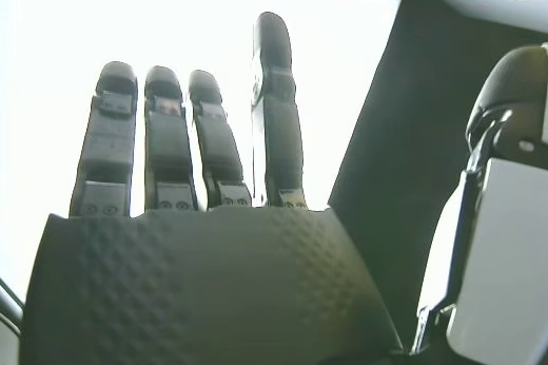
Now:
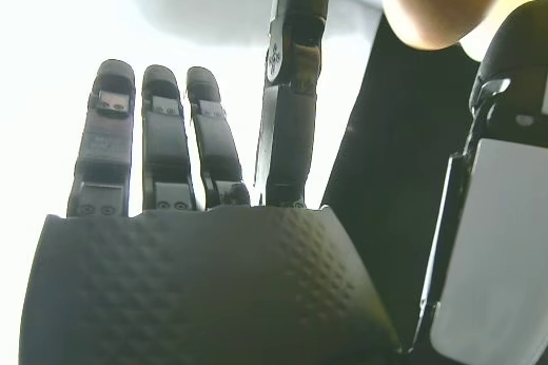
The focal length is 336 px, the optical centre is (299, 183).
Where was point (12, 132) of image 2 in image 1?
[102, 20]
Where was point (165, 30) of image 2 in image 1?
out of view
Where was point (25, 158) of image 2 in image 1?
[109, 46]
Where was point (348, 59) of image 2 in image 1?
[380, 15]
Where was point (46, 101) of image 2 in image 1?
[131, 0]
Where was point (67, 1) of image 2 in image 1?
out of view
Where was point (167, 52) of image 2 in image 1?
out of view
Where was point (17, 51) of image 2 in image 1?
out of view
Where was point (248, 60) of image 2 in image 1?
out of view
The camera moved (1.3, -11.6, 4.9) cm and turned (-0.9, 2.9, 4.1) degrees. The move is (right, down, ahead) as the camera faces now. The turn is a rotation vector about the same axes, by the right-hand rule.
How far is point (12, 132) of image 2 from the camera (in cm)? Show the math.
Same point in image 1: (102, 20)
Lens distortion: too large to triangulate
Estimated depth ≈ 27.9 cm
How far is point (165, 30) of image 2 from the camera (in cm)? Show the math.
Same point in image 1: out of view, so can't triangulate
Estimated depth ≈ 33.8 cm
